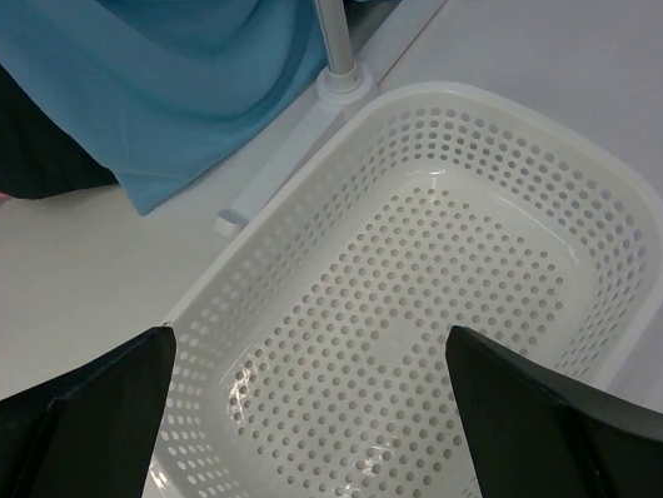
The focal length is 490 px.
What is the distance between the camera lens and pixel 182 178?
0.457 metres

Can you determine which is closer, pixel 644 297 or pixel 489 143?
pixel 644 297

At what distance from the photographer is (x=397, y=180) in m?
0.443

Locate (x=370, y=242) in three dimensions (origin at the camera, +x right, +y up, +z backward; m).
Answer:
(0.034, 0.006, -0.424)

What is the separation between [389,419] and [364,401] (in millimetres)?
23

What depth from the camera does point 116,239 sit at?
46.2 cm

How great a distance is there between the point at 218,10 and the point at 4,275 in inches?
12.64

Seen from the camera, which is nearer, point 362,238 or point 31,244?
point 362,238

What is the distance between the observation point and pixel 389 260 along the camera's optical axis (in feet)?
1.364

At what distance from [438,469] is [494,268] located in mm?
163

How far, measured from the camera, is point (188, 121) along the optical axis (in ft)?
1.405

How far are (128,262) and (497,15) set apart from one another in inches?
17.42

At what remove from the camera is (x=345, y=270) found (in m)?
0.417

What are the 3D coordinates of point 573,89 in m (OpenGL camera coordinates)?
(0.225, 0.148, -0.468)

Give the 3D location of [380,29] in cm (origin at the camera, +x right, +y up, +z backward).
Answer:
(4.9, 21.9, -50.1)

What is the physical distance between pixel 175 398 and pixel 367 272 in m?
0.181

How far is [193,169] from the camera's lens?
0.454m

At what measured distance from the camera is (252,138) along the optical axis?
48.7 cm

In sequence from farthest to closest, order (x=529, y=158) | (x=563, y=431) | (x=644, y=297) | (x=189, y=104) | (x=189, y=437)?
(x=189, y=104) → (x=529, y=158) → (x=189, y=437) → (x=644, y=297) → (x=563, y=431)

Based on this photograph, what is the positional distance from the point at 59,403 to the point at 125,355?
0.096 feet

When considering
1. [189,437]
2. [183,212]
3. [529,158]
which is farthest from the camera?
[183,212]

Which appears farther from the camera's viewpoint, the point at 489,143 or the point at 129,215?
the point at 129,215

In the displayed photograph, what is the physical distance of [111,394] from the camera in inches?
4.03
